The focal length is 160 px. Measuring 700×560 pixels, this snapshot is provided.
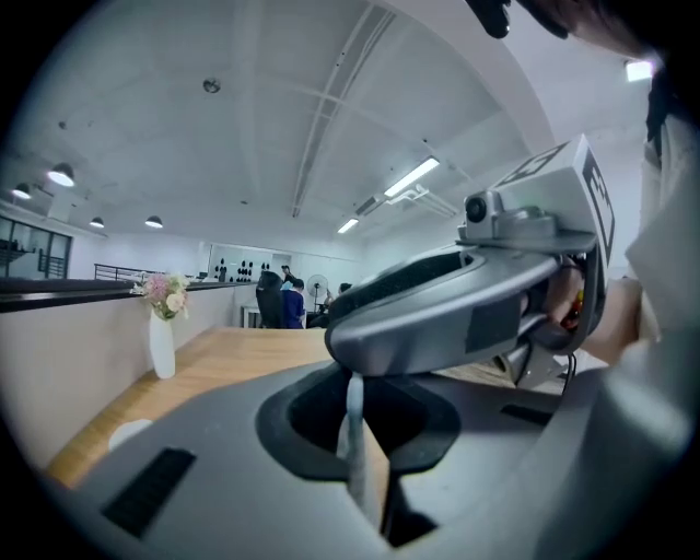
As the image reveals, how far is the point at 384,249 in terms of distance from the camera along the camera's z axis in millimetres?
5238

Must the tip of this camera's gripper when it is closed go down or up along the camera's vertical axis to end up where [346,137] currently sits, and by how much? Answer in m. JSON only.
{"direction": "up", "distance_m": 2.366}

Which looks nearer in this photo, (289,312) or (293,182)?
(289,312)

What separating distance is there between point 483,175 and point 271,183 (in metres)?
4.78

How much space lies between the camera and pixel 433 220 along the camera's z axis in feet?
11.67

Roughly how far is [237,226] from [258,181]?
195.4 centimetres

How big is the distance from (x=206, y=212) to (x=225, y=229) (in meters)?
0.99

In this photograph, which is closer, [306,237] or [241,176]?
[241,176]

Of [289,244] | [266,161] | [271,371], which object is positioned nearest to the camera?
[271,371]

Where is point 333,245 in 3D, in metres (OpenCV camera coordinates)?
(-0.617, -1.099, 5.638)

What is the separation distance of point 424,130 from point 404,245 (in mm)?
2937

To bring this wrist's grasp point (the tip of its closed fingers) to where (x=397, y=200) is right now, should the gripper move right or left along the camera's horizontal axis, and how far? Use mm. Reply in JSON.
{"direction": "right", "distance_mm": 878}

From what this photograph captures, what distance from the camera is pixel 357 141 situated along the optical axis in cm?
231.8

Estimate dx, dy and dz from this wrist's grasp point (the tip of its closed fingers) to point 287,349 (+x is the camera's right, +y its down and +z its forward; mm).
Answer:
(-311, 292, 610)

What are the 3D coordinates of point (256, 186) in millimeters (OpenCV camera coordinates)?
(-2530, -2437, 3749)

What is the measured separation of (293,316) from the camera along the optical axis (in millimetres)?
1598

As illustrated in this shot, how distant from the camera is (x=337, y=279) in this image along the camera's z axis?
5.73 meters

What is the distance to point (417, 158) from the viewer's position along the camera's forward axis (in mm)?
2412

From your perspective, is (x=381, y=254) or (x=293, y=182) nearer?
(x=293, y=182)

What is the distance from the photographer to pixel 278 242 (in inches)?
201.98

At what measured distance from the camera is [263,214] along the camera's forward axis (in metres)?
4.92

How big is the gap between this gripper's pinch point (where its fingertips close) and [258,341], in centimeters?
84.7

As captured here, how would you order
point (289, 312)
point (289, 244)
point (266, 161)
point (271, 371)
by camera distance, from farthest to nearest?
point (289, 244)
point (266, 161)
point (289, 312)
point (271, 371)

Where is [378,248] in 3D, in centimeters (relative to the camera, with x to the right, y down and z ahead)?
(95.8, -96.4, 550.8)

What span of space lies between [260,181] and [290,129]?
1.97m

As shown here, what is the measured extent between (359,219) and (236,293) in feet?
11.20

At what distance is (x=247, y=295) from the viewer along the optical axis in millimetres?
2038
